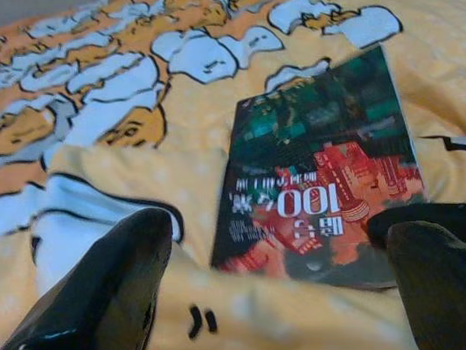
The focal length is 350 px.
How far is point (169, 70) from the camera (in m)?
0.501
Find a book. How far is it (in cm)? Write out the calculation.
Position in the image: (323, 157)
Opposite edges: (230, 149), (419, 173)
Apparent span = sqrt((419 - 230)^2 + (173 - 149)^2) = 191 px
Real span: about 15.1 cm
Depth = focal length * real span / apparent span = 350 * 15.1 / 191 = 27.7 cm
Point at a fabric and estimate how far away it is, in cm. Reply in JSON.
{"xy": [103, 101], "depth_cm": 47.7}
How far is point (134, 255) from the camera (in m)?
0.076
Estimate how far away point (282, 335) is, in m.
0.173
